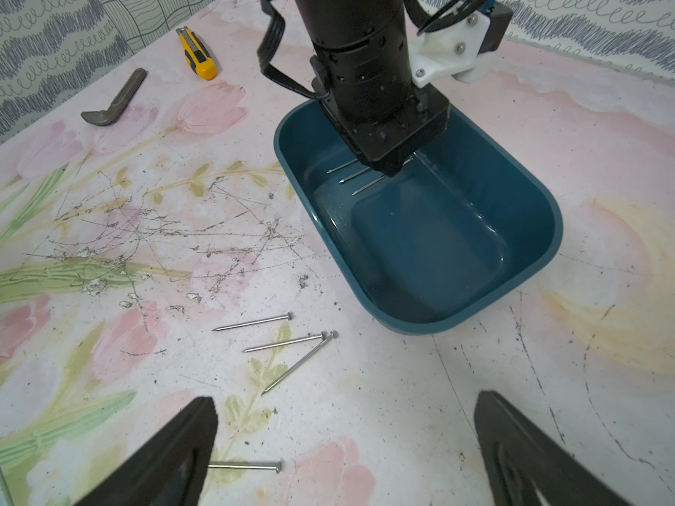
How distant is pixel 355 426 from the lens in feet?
0.727

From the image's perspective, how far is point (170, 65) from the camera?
1.594ft

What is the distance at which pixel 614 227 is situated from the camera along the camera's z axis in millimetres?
263

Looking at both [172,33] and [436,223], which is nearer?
[436,223]

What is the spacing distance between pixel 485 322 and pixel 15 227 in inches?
21.78

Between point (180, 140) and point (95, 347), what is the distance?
0.261 metres

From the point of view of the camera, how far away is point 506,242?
0.262 meters

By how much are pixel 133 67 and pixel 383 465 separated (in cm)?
66.1

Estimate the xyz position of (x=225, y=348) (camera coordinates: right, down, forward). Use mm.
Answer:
(-102, 80, 262)

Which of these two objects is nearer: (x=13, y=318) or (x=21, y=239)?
(x=13, y=318)

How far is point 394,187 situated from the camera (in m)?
0.314

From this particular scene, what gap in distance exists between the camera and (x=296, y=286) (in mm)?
280

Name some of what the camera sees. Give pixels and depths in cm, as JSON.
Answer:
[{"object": "bent bar", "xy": [114, 103], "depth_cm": 44.3}, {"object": "knife", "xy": [197, 54], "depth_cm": 45.0}, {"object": "table", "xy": [445, 394], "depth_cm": 22.3}]

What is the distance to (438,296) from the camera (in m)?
0.257

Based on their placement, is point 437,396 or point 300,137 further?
point 300,137

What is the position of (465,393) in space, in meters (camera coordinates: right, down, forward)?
(0.100, 0.102, 0.221)

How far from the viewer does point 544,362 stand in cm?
22.3

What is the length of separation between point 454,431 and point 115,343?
0.310 meters
